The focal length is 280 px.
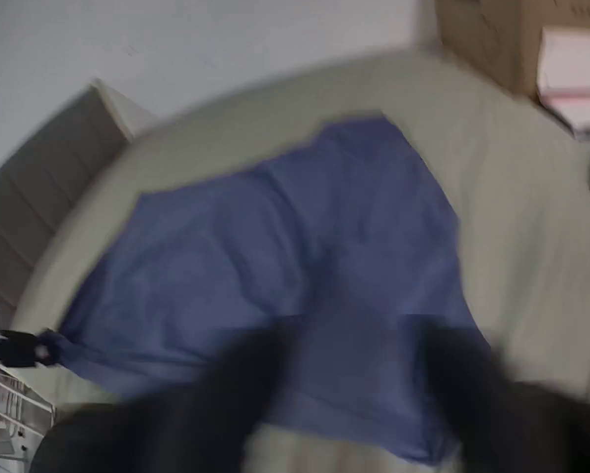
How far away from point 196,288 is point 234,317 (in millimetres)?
110

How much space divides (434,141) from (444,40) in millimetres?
679

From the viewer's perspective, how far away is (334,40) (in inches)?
33.83

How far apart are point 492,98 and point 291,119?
458 millimetres

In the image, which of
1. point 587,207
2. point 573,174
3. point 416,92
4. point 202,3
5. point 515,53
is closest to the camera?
point 587,207

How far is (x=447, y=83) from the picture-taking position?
522 millimetres

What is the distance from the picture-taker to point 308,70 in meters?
0.908

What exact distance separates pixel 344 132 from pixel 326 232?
0.216 metres

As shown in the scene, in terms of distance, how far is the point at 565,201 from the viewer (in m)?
0.232

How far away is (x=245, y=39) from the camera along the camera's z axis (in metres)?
0.892

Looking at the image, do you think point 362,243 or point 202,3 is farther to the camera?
point 202,3

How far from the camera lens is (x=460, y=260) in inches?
10.03

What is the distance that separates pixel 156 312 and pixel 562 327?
0.465m

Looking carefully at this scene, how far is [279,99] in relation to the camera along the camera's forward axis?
75.9 centimetres

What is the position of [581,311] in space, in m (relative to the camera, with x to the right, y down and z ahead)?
(0.259, 0.083, 0.161)

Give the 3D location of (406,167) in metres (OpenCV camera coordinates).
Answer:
(0.153, -0.095, 0.358)

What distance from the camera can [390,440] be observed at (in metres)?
0.145

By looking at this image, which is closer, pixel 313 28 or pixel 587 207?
pixel 587 207

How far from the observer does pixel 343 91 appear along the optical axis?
0.650 metres

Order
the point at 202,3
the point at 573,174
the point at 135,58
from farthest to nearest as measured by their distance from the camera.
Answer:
the point at 135,58, the point at 202,3, the point at 573,174

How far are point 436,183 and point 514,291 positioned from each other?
175mm

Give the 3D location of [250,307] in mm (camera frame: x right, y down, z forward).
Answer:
(-45, 70, 272)

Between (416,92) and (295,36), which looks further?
(295,36)
